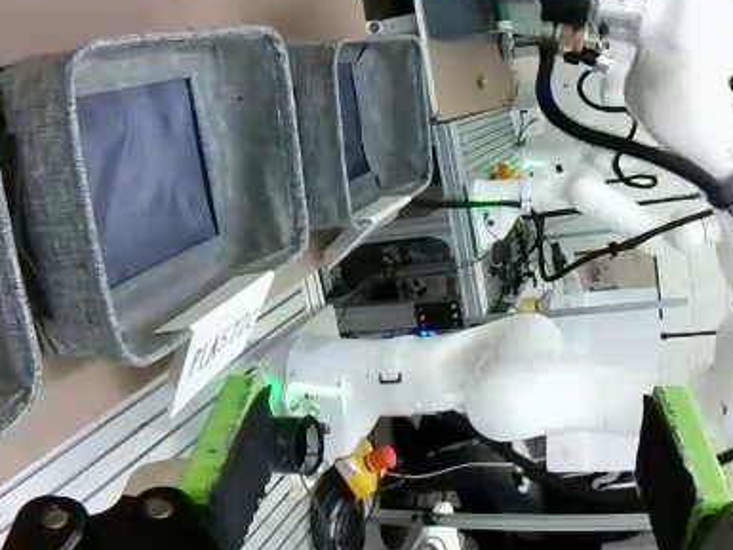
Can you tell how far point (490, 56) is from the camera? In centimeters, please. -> 253.8 cm
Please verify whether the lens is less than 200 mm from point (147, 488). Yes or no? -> Yes
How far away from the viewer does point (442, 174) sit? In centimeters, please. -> 210.5 cm
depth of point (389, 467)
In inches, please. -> 44.3 in
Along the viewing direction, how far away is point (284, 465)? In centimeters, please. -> 92.0 cm
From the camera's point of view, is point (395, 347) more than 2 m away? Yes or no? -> No
